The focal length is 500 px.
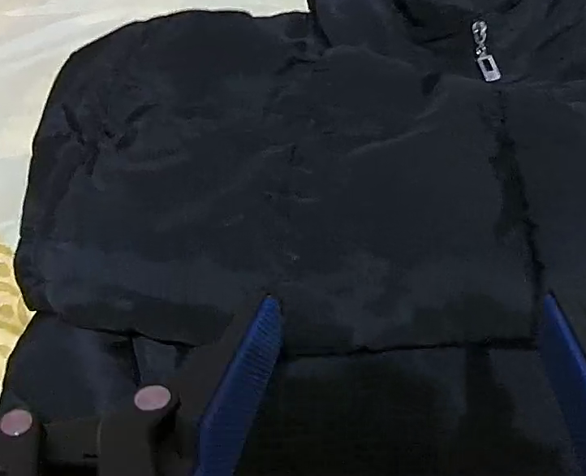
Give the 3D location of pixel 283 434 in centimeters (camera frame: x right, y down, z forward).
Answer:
(-0.5, 6.4, 15.5)

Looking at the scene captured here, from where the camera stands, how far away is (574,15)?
0.284 metres

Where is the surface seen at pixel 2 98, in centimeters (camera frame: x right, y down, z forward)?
(-21.5, -8.8, 30.6)

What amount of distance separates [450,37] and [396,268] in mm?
189

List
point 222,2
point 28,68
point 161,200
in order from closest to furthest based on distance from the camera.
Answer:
1. point 161,200
2. point 28,68
3. point 222,2

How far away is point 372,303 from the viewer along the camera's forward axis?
16.8 cm

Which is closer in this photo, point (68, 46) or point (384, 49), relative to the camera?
point (384, 49)

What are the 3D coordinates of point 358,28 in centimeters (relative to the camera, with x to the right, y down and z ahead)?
(3.7, -12.7, 28.3)

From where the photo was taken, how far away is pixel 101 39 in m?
0.238

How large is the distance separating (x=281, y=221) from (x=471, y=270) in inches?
2.81

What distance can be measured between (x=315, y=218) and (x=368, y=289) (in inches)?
1.29

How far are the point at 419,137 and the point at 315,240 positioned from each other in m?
0.066

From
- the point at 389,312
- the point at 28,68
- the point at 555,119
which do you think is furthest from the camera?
the point at 28,68

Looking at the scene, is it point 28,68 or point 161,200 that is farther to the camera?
point 28,68

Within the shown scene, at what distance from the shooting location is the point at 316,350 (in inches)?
6.66

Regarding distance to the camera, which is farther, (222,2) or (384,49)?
(222,2)

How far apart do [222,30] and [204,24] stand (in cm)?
1.1

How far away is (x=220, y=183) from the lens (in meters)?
0.190

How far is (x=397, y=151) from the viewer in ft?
0.647

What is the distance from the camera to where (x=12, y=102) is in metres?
0.304

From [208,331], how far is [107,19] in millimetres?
312

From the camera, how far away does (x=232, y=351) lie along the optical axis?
0.095 metres

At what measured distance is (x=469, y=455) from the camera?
15.0 cm
